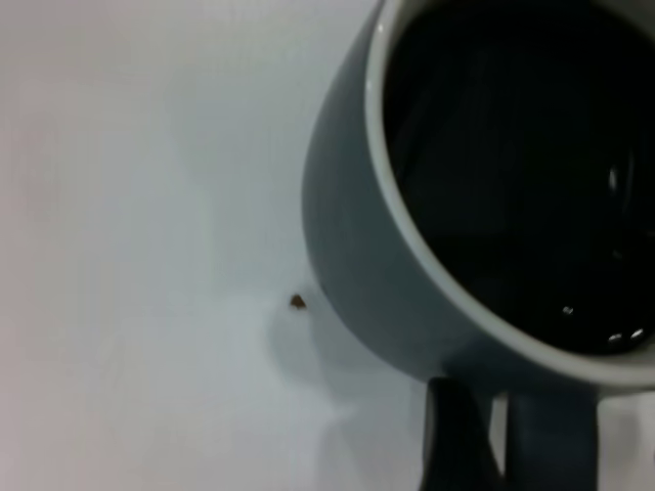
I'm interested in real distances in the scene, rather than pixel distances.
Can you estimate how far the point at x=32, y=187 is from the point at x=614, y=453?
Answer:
194mm
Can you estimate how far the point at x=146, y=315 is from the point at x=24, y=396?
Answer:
40mm
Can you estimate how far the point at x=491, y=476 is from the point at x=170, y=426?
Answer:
115mm
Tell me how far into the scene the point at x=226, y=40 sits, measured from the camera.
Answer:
198mm
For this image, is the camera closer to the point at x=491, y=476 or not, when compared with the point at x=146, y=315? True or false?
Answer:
true
